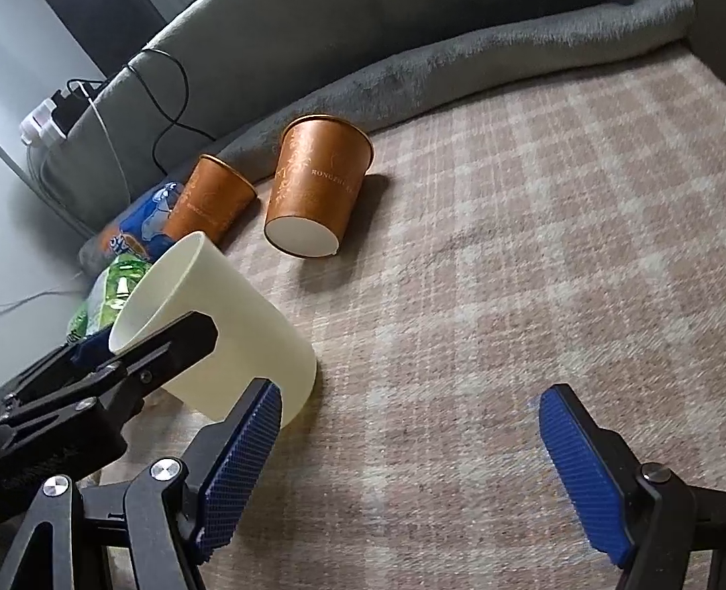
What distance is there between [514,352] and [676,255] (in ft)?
0.311

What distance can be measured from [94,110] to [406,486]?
549mm

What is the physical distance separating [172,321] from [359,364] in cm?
10.4

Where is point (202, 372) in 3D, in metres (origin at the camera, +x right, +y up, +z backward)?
(-0.074, -0.036, -0.177)

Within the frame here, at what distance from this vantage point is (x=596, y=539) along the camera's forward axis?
2.48 inches

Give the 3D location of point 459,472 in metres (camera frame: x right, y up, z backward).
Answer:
(0.040, -0.076, -0.161)

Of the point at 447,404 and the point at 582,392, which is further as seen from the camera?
the point at 447,404

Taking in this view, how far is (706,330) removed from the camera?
13.0 centimetres

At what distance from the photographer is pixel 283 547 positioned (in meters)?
0.181

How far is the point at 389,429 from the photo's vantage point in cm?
19.1

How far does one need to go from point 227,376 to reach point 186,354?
0.099 ft

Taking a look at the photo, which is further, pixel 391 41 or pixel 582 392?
pixel 391 41

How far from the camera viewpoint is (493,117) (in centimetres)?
28.8

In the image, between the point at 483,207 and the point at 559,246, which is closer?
the point at 559,246

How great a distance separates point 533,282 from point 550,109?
155mm

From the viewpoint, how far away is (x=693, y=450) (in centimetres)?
11.1

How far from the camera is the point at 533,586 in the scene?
118 mm

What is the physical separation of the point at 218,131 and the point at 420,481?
42.8cm

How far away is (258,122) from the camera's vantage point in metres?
0.411

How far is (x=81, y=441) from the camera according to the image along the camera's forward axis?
100 millimetres

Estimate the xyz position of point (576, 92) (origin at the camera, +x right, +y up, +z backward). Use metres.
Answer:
(0.159, 0.154, -0.256)

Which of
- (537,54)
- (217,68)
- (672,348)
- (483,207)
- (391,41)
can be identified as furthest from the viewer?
(217,68)

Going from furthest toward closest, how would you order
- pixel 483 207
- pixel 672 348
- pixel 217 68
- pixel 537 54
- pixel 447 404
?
pixel 217 68 > pixel 537 54 > pixel 483 207 > pixel 447 404 > pixel 672 348
